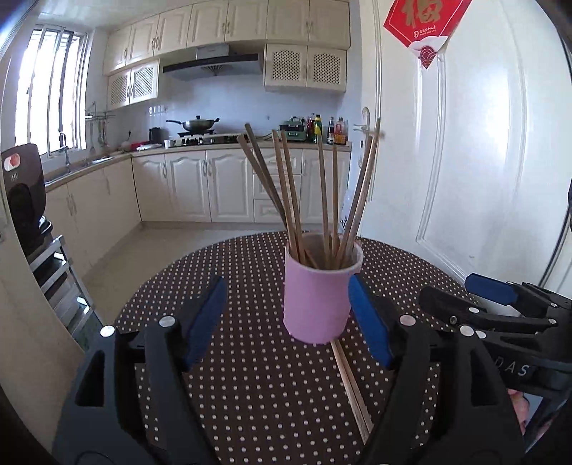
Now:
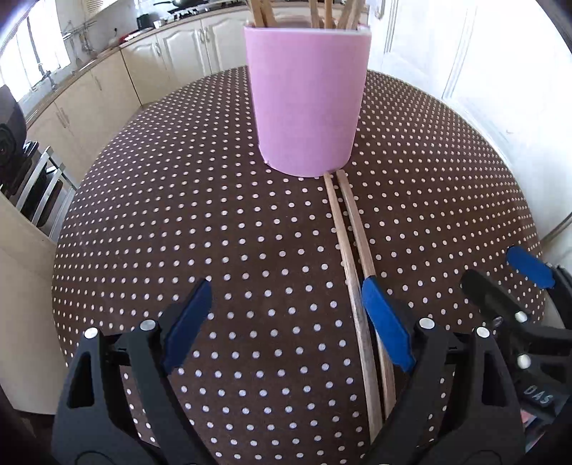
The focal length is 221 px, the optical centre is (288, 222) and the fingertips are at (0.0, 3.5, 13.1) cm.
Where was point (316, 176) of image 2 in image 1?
[325, 343]
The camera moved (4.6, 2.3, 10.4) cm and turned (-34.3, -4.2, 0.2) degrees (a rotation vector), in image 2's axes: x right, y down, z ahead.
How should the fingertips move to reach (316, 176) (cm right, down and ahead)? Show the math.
Same point in image 1: (325, 343)
Lens distortion: too large to triangulate
Depth by eye ≈ 16.4 cm
Right of the camera = (x − centre x) × depth ÷ focal length = (316 − 288) × 16.4 ÷ 221 = 2.1 cm
Down from the camera = (y − centre y) × depth ÷ focal length = (176 − 222) × 16.4 ÷ 221 = -3.4 cm
From the fingertips = (right, down, depth) − fingertips = (2.1, -3.4, 16.4) − (0.0, 3.5, 13.1) = (2.1, -6.9, 3.3) cm
Is that point where the fingertips would close? no
